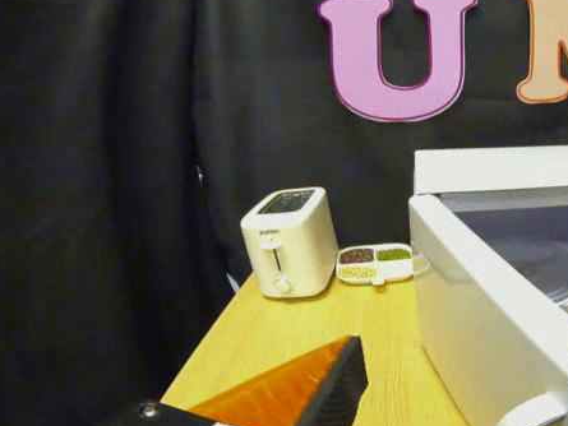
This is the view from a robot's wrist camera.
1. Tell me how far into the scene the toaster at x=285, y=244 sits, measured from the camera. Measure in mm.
Approx. 649 millimetres.
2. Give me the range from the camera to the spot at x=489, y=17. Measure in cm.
Approx. 61.7 centimetres.
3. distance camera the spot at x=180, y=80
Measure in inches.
Approx. 32.9 inches.
